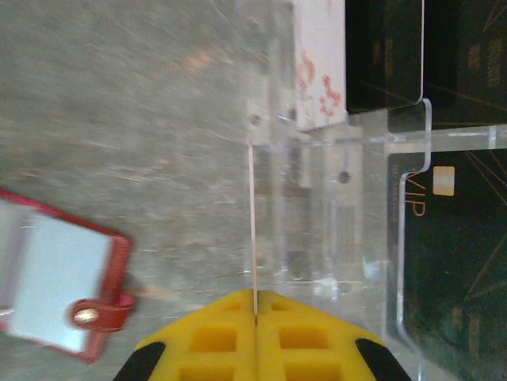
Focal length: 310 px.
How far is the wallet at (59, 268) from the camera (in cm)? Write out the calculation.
Physical span ≈ 10.2 cm
Endpoints: (34, 341), (77, 217)
Span in pixels = √((77 - 34)² + (341 - 217)²) = 131 px
Depth = focal length × physical span / span in pixels = 310 × 10.2 / 131 = 24.1 cm
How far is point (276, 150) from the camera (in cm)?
21.1
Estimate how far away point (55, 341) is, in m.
0.233
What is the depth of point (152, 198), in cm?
22.0
